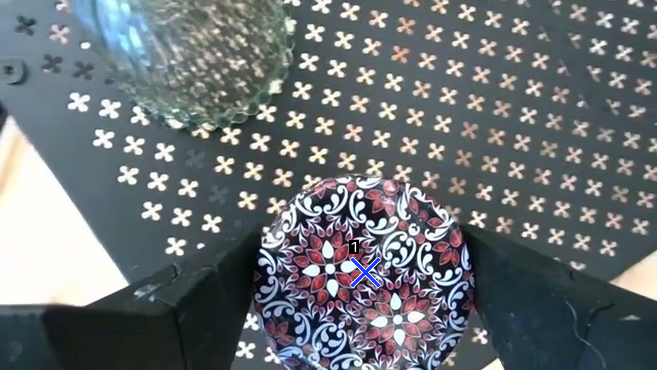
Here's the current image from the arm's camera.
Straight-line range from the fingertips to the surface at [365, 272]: 0.020 m.
